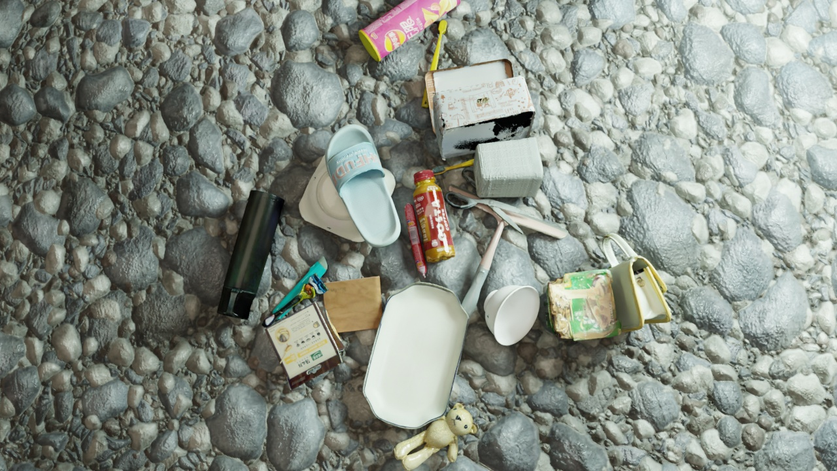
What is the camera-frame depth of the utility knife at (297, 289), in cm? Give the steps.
Opposite edges: (273, 314), (326, 260)
Real span across the view ≈ 14.6 cm
Span in the image = √((326 - 273)² + (314 - 260)²) = 76 px
Focal length ≈ 600 px
Depth = focal length × real span / span in the image = 600 × 14.6 / 76 = 115.3 cm
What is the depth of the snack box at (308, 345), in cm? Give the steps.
Opposite edges: (290, 315), (321, 374)
Real span across the view ≈ 12.5 cm
Span in the image = √((321 - 290)² + (374 - 315)²) = 67 px
Depth = focal length × real span / span in the image = 600 × 12.5 / 67 = 111.9 cm
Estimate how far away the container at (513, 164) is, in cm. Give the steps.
Opposite edges: (473, 167), (543, 167)
Real span across the view ≈ 13.2 cm
Span in the image = 543 - 473 = 70 px
Depth = focal length × real span / span in the image = 600 × 13.2 / 70 = 113.1 cm
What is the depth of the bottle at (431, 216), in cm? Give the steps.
Opposite edges: (423, 169), (441, 261)
Real span across the view ≈ 17.9 cm
Span in the image = √((441 - 423)² + (261 - 169)²) = 94 px
Depth = focal length × real span / span in the image = 600 × 17.9 / 94 = 114.3 cm
